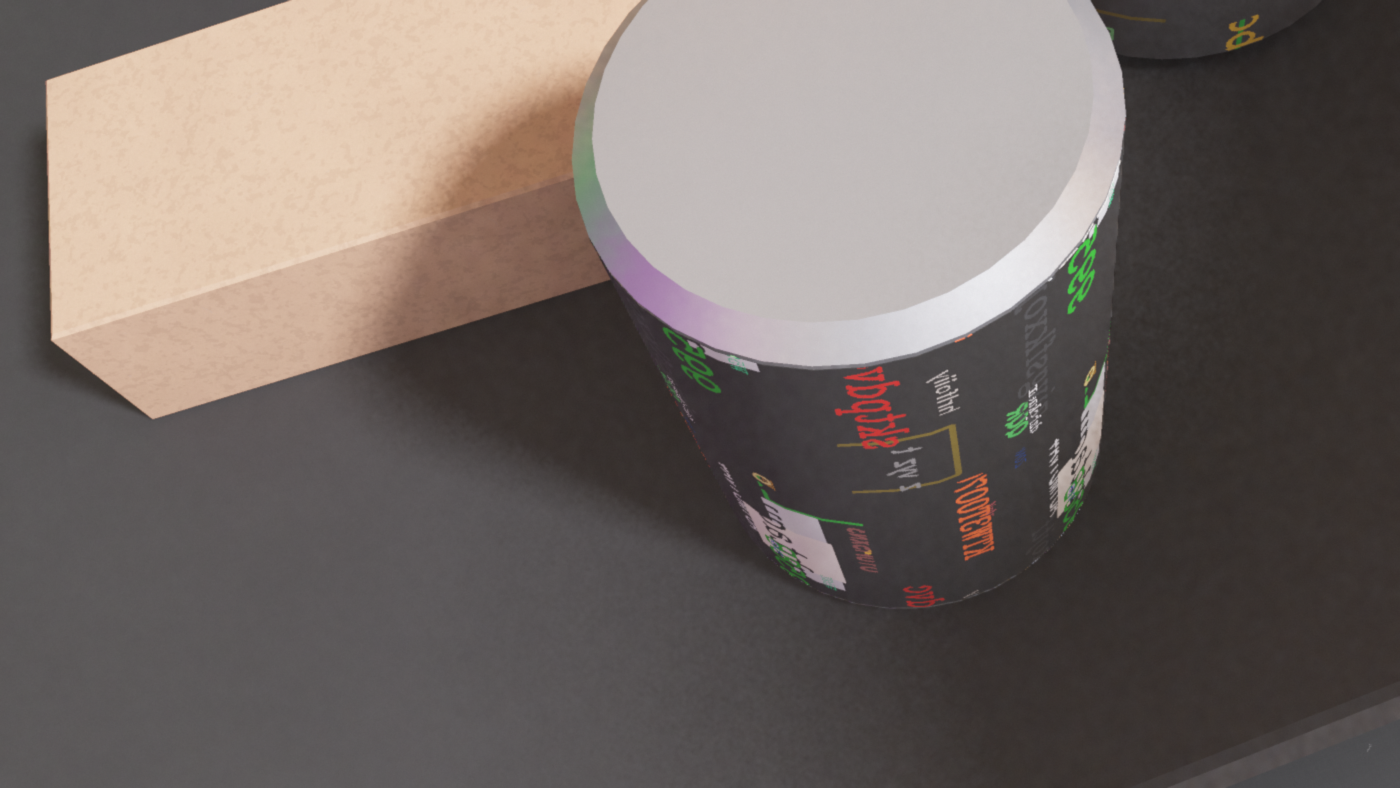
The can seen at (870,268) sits 0.188 m from the camera.
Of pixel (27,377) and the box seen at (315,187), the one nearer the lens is the box seen at (315,187).
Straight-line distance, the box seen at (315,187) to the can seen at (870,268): 0.152 m.
